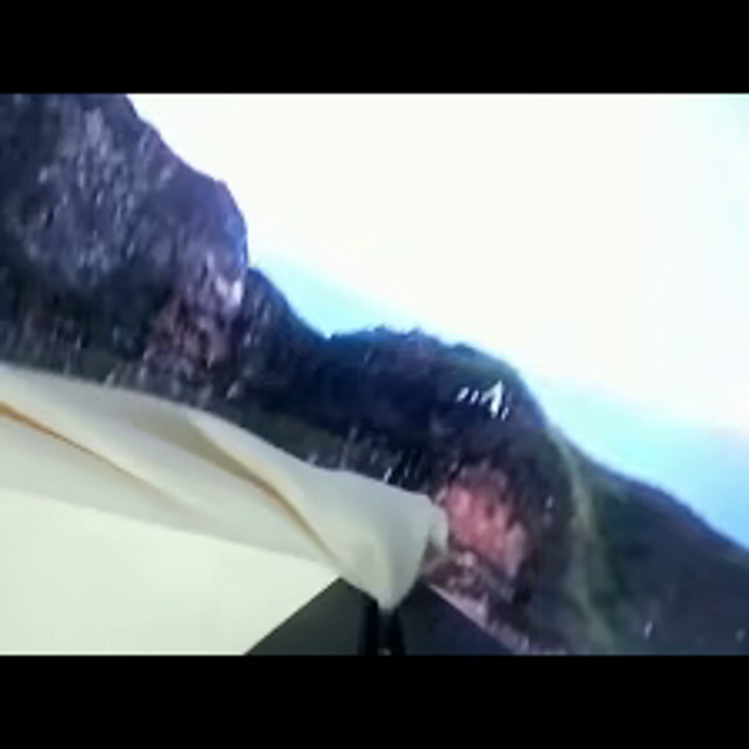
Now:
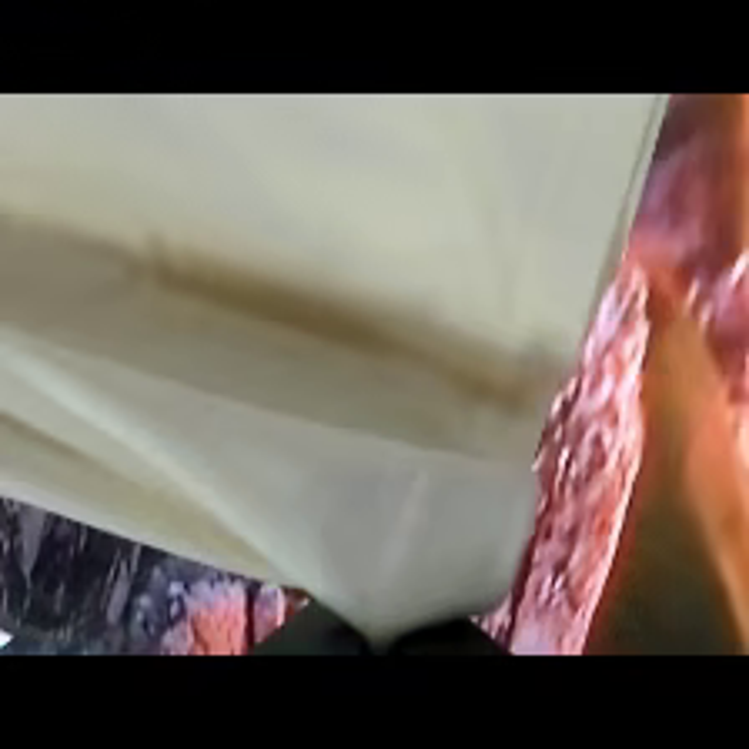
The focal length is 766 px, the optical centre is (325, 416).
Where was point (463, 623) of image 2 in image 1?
on the gripper
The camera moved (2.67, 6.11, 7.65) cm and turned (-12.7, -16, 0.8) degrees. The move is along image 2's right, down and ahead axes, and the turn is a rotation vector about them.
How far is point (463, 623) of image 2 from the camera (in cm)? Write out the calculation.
Same point in image 1: it moves with the camera, so can't triangulate
Depth ≈ 12.5 cm
